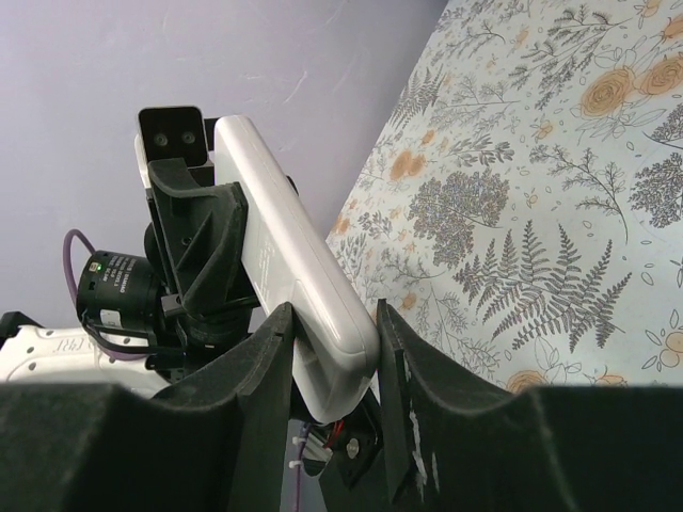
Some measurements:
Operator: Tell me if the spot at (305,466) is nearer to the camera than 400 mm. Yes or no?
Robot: No.
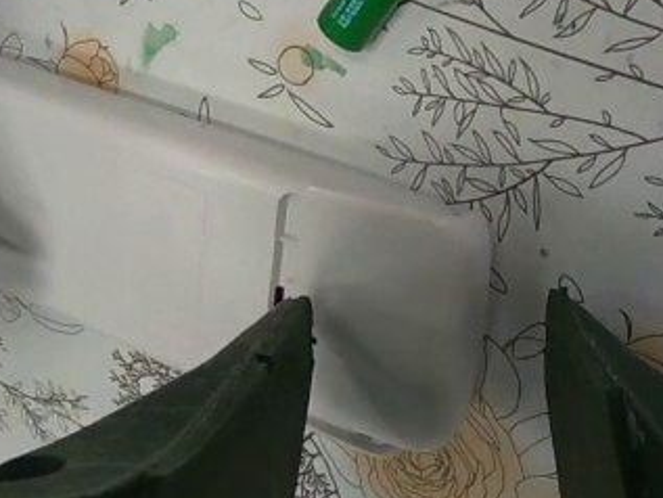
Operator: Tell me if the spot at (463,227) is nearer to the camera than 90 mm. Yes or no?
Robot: No.
